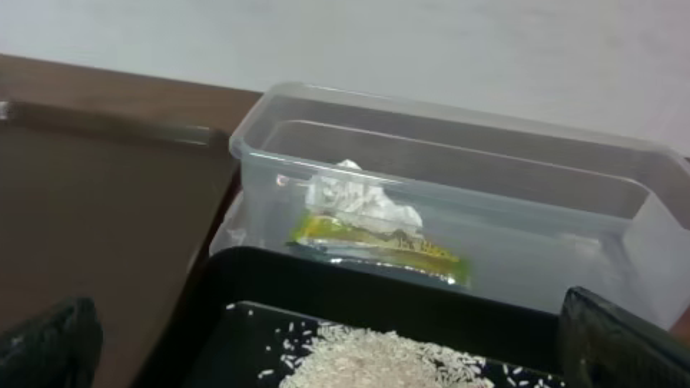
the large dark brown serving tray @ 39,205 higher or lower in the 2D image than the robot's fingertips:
higher
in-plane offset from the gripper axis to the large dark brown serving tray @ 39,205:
23.1 centimetres left, 11.7 centimetres down
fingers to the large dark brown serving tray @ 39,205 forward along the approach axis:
25.5 centimetres
